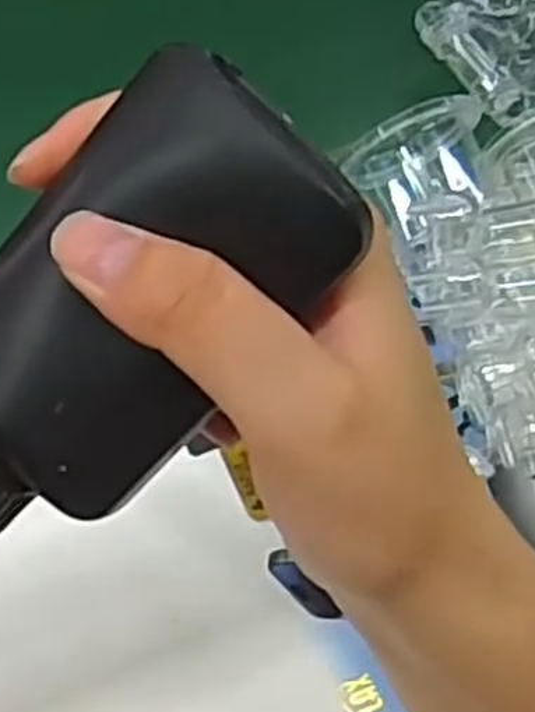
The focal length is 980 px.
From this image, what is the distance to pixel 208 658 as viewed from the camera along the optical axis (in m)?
0.404

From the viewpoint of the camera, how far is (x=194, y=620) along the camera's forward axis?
0.406 metres

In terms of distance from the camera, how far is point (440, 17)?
57.2cm

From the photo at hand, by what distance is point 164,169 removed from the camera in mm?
187

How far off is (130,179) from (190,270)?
28mm

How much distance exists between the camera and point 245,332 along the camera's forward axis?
175mm

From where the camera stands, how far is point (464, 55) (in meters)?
0.556

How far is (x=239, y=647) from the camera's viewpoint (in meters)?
0.404

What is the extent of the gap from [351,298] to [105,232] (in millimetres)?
49

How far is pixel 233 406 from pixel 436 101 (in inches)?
11.49

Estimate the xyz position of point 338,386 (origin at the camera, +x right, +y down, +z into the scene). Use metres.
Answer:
(0.013, 0.005, 0.177)

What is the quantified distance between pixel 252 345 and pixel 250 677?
263mm

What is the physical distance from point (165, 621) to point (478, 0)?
396 millimetres

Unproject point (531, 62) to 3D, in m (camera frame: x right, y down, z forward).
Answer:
(0.146, -0.163, 0.539)

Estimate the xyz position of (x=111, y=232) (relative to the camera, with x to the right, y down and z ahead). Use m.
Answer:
(-0.029, -0.023, 0.180)

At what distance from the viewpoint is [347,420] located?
0.176 meters

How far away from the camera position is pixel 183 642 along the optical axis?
404 mm
